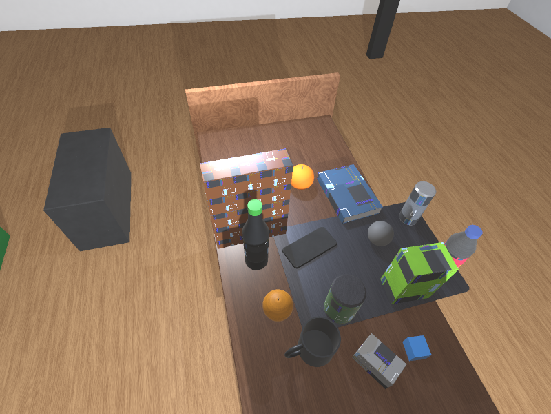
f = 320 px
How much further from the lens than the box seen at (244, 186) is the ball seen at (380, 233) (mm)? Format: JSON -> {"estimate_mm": 138}
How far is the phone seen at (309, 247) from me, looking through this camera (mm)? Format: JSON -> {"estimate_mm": 856}
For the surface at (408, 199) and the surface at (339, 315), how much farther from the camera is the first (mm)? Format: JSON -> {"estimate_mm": 166}
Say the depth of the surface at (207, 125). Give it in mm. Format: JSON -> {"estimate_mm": 1130}
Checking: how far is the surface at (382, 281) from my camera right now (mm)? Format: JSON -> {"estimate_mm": 804}
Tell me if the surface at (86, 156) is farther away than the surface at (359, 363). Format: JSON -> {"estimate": true}
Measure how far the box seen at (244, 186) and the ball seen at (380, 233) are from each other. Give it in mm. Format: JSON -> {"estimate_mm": 380}
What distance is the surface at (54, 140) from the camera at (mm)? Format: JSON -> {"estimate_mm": 2279}
